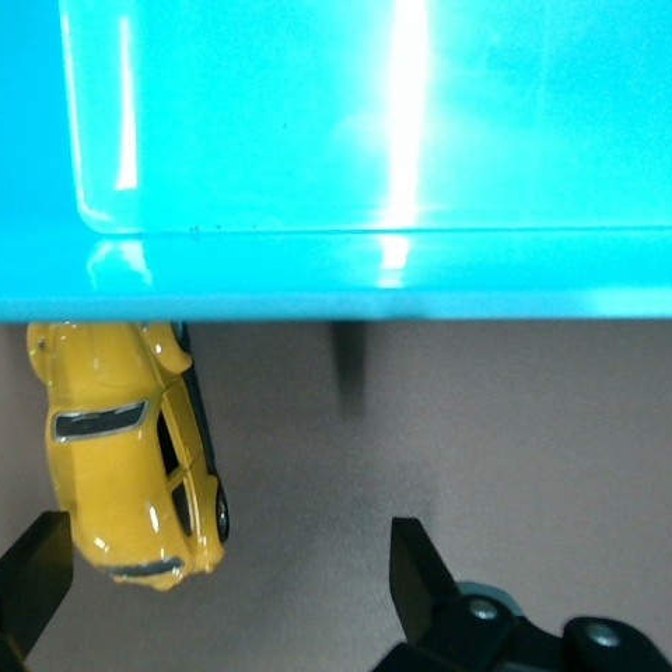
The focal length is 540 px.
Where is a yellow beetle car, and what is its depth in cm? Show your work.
Location: (129, 444)
Opposite edges: (51, 467), (208, 431)
Size in pixels = sqrt((208 - 51)^2 + (467 - 431)^2) = 161 px
Real size: about 5.1 cm
Depth = focal length * real size / size in pixels = 540 * 5.1 / 161 = 17.1 cm
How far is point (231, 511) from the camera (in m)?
0.20
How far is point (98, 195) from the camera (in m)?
0.17
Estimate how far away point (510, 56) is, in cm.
15.7
